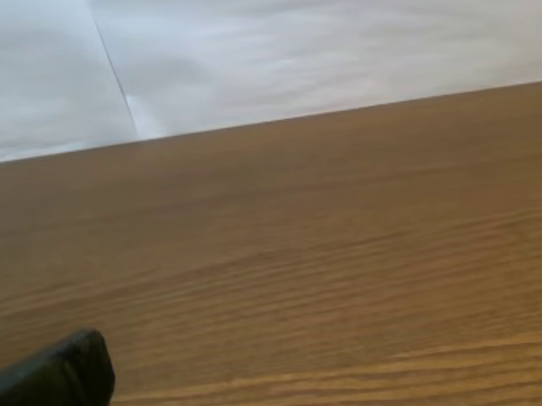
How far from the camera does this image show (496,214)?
1.324 ft

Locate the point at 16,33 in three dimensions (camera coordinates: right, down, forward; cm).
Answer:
(-27.3, -18.5, 61.3)

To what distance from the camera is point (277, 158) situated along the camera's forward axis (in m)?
0.562

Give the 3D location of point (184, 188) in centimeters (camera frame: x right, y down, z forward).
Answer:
(-8.5, -1.5, 54.8)

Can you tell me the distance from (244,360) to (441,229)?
0.184 metres

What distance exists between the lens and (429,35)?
578mm

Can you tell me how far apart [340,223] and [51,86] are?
40.2cm

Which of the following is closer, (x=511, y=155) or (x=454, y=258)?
(x=454, y=258)

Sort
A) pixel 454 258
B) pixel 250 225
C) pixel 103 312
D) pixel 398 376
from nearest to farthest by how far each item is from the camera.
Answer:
1. pixel 398 376
2. pixel 454 258
3. pixel 103 312
4. pixel 250 225

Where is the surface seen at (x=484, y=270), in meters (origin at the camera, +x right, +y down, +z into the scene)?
(0.153, 0.049, 0.354)

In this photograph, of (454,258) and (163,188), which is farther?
(163,188)

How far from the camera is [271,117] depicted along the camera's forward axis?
64.8cm

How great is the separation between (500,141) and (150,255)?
13.85 inches

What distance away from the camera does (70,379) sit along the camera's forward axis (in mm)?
92

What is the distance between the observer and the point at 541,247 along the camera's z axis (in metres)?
0.360

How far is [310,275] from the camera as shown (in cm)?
39.1

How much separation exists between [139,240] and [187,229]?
4.2 cm

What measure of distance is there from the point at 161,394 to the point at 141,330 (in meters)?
0.064

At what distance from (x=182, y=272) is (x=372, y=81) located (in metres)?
0.333

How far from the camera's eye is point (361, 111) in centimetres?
62.4

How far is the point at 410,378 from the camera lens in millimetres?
296

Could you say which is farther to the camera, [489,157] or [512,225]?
[489,157]

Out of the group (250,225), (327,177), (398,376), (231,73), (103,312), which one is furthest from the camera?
(231,73)
